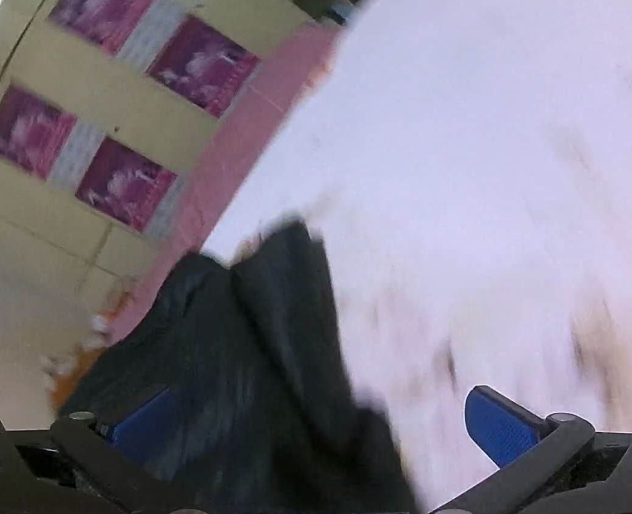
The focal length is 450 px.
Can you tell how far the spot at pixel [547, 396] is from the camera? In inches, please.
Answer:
About 6.1 in
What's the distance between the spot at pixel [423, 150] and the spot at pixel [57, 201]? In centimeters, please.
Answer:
About 244.2 cm
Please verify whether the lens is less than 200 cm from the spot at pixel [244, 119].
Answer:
Yes
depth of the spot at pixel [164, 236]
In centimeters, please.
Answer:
About 249.3 cm
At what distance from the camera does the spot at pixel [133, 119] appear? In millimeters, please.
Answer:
About 2162 mm
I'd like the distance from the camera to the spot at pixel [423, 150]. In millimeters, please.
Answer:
About 286 mm
